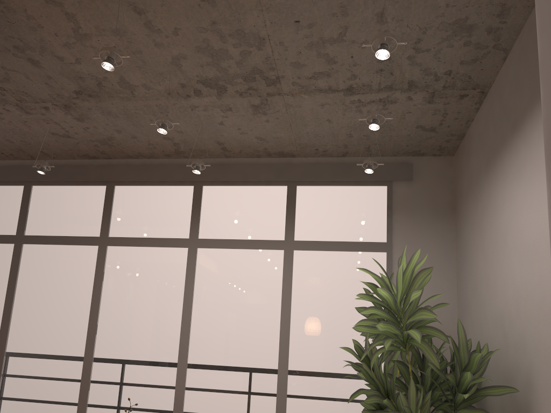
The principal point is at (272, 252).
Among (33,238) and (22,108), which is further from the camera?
(33,238)

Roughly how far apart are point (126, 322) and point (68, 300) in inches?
28.4

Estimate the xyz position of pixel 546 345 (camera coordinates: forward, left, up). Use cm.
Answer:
(244, -141, -48)

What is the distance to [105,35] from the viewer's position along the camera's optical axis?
318cm

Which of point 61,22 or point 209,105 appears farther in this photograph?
point 209,105

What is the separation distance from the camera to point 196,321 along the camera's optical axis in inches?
190

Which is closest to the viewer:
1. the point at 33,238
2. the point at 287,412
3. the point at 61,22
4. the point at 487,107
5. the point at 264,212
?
the point at 61,22

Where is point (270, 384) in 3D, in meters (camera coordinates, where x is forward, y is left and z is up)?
(4.60, 0.02, -1.27)

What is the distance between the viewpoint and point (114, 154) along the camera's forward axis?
5223 millimetres

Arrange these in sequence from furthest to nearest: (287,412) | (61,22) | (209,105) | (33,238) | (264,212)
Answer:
(33,238) → (264,212) → (287,412) → (209,105) → (61,22)

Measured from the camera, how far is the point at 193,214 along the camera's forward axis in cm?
507

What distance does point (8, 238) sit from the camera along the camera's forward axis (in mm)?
5363

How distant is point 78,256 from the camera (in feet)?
17.0

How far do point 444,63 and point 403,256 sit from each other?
4.59ft

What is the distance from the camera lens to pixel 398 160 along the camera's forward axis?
15.9ft

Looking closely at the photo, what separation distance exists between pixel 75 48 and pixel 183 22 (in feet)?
2.93

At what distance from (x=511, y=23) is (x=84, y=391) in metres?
4.81

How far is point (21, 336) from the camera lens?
5.10 m

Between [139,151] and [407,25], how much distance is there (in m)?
3.18

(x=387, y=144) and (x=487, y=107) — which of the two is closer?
(x=487, y=107)

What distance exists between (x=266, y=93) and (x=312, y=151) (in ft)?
3.87

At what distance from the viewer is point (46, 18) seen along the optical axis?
3.05m

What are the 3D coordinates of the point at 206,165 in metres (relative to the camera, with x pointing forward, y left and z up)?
(4.30, 0.59, 0.79)
